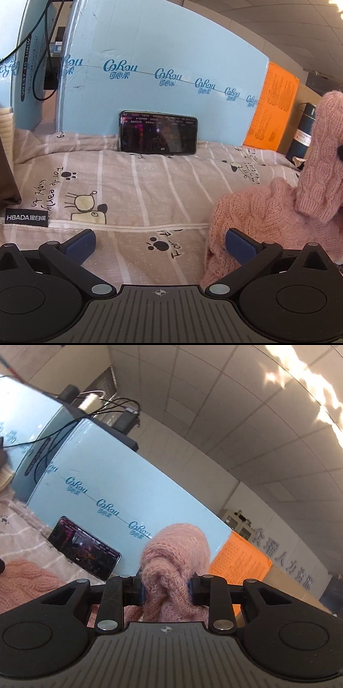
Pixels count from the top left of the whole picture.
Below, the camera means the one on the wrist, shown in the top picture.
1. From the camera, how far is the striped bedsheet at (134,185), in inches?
9.5 in.
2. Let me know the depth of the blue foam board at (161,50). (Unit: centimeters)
28.6 cm.
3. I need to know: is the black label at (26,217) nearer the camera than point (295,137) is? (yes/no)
Yes.
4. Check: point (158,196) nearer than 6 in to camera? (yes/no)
No.
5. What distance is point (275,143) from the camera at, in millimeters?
630 mm.
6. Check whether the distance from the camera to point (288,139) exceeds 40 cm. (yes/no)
Yes.
